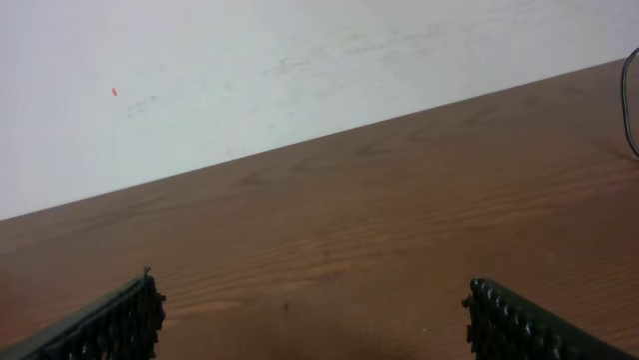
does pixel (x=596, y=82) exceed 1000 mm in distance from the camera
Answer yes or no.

No.

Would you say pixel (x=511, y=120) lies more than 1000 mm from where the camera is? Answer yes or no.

No.

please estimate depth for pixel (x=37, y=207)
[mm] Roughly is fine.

573 mm.

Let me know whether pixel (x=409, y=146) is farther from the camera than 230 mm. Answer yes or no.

Yes.

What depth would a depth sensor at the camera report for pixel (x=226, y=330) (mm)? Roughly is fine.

292 mm.

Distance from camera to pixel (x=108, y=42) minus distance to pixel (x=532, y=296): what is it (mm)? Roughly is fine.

221 mm.

